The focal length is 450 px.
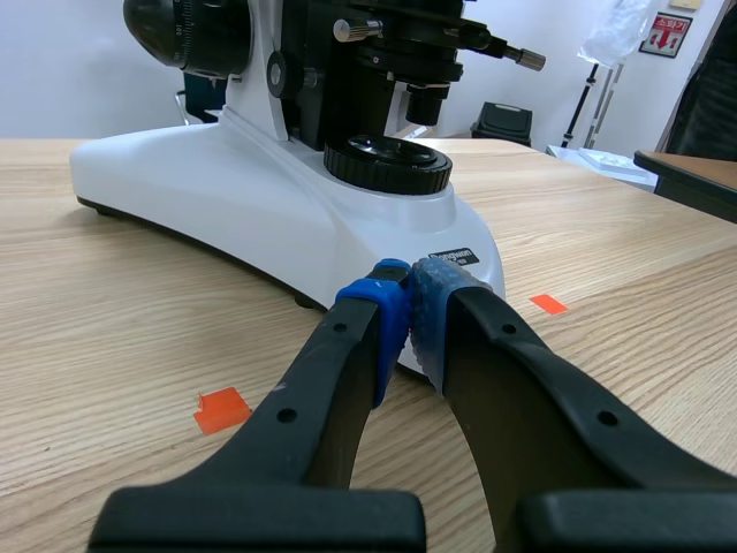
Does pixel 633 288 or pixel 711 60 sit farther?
pixel 711 60

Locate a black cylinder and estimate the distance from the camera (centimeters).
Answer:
(424,101), 22.0 centimeters

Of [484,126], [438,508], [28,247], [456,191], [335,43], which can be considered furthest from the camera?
[484,126]

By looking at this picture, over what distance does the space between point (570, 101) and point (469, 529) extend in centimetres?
260.3

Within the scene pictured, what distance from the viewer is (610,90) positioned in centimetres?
228.5

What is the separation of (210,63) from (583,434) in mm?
270

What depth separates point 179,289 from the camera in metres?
0.24

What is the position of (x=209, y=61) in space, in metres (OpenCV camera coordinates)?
(-0.092, -0.125, 0.252)

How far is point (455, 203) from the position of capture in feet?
0.76

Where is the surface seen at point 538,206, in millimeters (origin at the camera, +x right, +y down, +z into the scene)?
(178, -84, 486)

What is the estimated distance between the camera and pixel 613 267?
1.219 feet

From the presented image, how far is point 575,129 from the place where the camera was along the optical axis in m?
2.42

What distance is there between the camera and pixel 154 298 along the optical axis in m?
0.23

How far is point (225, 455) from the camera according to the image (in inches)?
2.37

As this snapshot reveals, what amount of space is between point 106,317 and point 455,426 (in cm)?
16.9

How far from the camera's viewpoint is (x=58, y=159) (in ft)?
1.25

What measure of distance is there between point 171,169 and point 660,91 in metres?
2.72

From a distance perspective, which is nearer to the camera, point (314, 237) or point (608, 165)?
point (314, 237)
